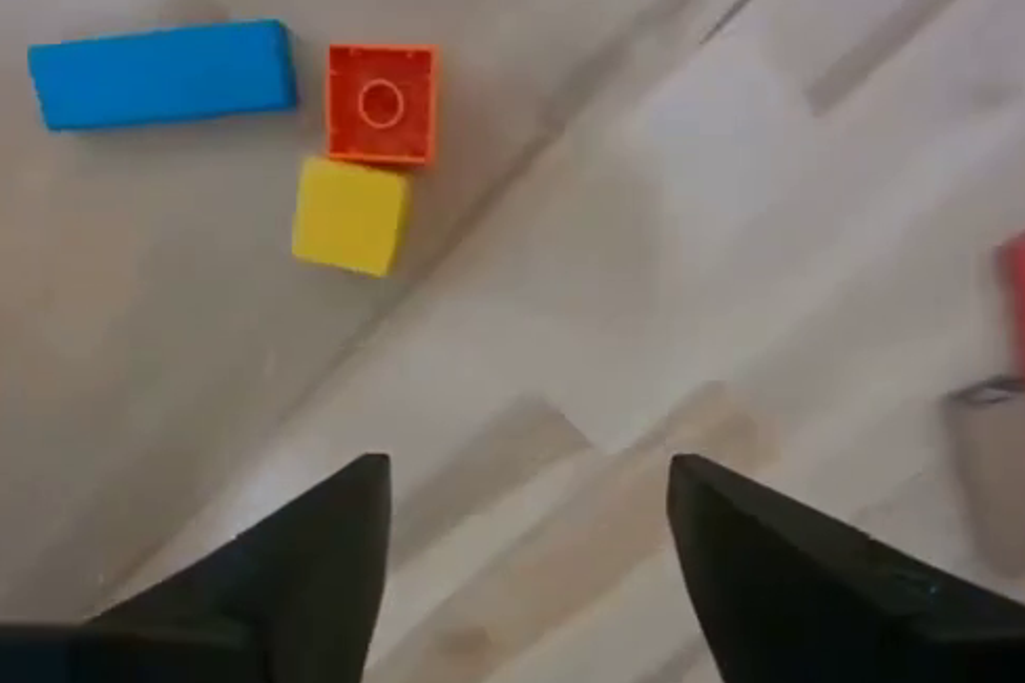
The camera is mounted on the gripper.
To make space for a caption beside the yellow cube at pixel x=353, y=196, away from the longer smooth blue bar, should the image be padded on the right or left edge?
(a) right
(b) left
a
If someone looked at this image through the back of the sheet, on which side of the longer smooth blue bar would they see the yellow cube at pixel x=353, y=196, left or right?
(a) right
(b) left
b
